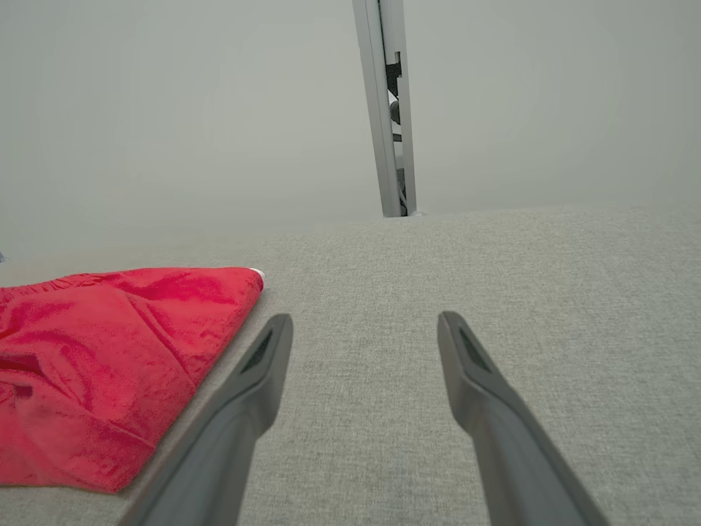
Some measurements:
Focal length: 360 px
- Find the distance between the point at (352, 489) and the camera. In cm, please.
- 15.8 cm
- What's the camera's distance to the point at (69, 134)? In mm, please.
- 641 mm
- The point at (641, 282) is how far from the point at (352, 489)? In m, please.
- 0.231 m
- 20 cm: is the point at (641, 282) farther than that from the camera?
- yes
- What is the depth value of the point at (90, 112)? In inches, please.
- 24.1 in
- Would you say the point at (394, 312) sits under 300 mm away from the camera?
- yes
